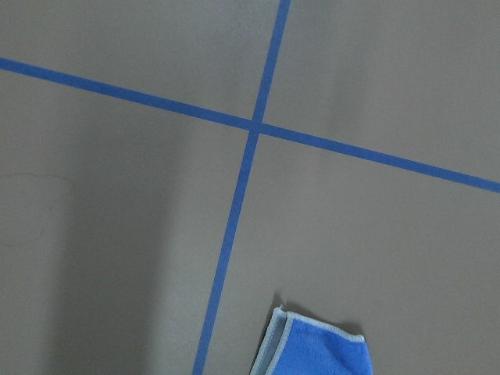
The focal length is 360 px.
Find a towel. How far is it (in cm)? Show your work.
Location: (301, 345)
Edge pixels: (262, 341), (364, 341)
Span in the image = 364 - 262 = 102 px
Real span: about 10.0 cm
Distance from the camera = focal length * real span / span in the image = 360 * 10.0 / 102 = 35.3 cm
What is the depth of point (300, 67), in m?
0.354
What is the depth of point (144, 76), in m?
0.341
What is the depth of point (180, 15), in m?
0.342
